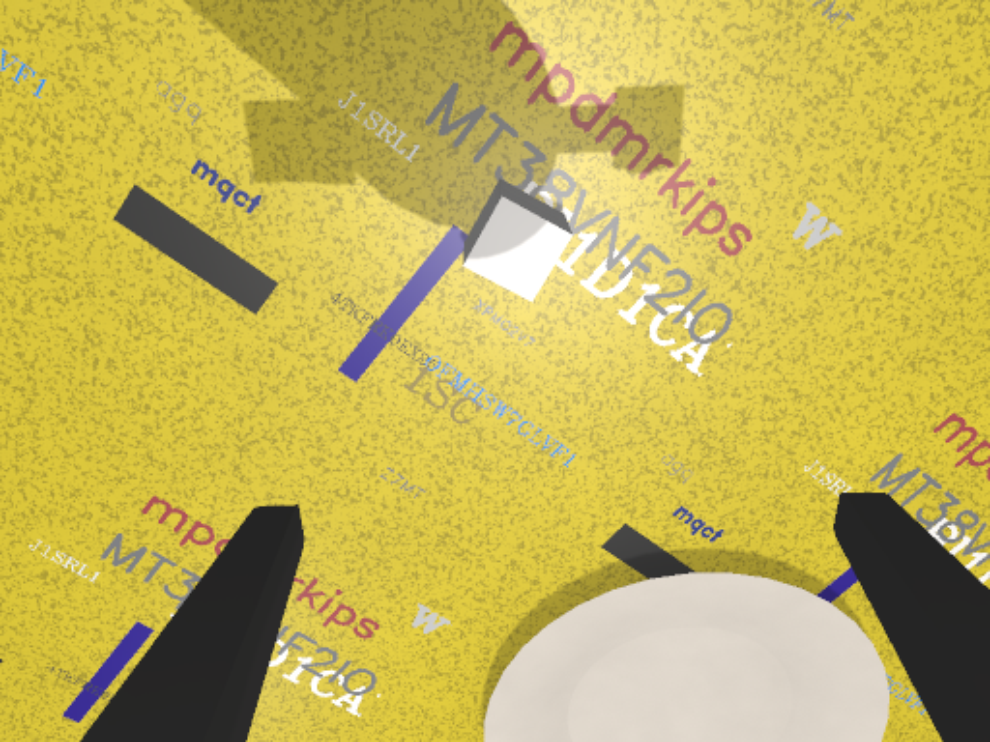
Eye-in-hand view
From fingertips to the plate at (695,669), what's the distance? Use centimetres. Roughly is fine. 32
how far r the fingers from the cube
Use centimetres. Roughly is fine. 17
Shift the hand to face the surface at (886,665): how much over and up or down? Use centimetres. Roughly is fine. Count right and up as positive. [19, -24]
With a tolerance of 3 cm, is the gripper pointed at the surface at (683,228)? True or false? False
